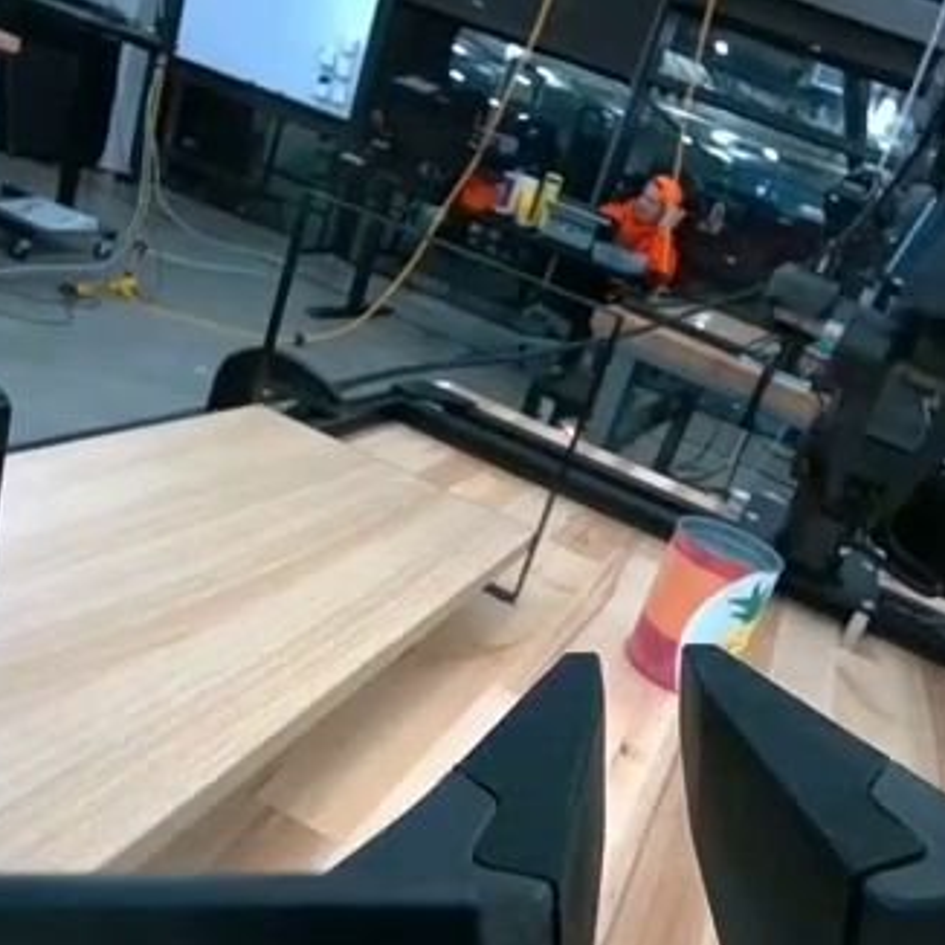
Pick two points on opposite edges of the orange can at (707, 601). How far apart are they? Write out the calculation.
Real size ≈ 10.0 cm
Edges: (670, 689), (738, 529)
Size in pixels = √((738 − 670)² + (689 − 529)²) = 174 px
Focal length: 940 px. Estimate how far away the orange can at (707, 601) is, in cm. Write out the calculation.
Depth = focal length × real size / size in pixels = 940 × 10.0 / 174 = 54.0 cm
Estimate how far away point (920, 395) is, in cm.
48.0
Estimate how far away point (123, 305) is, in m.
3.227
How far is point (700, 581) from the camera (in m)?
0.509
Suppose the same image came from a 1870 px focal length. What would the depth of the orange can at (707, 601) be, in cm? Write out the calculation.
Depth = focal length × real size / size in pixels = 1870 × 10.0 / 174 = 107.5 cm
